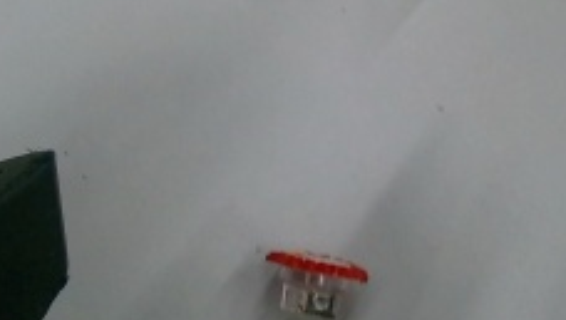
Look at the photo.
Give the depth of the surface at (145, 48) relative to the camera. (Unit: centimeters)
Maybe 16.0 cm.

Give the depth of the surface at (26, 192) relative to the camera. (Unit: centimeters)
Maybe 7.7 cm.

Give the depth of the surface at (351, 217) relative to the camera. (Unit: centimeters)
Maybe 15.2 cm.

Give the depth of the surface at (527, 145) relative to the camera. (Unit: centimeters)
Maybe 17.1 cm.

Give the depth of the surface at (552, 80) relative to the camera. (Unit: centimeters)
Maybe 18.2 cm.

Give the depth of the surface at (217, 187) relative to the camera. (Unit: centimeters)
Maybe 14.8 cm.

